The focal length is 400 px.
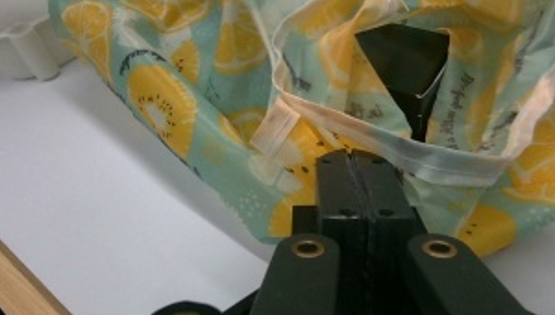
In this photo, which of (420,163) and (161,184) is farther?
(161,184)

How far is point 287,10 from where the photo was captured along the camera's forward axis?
6.64 inches

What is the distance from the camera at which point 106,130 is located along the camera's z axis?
0.254 m

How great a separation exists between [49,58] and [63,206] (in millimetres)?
129

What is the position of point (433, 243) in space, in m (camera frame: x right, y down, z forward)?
(0.029, 0.016, 0.071)

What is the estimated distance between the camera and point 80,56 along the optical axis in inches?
8.63

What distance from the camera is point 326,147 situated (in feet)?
0.455

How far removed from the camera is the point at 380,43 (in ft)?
0.604

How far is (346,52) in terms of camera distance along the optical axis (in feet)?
0.503

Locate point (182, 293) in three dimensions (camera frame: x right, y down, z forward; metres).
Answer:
(-0.040, 0.058, 0.174)

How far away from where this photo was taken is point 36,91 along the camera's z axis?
0.291m

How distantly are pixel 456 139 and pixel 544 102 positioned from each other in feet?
0.153

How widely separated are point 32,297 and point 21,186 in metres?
0.069

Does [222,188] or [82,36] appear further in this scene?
[82,36]

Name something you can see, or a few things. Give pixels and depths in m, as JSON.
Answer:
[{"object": "dark box", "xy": [404, 62], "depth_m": 0.175}]

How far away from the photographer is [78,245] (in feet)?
0.655

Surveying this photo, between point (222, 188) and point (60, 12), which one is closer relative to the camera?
point (222, 188)

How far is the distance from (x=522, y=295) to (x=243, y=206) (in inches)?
4.62
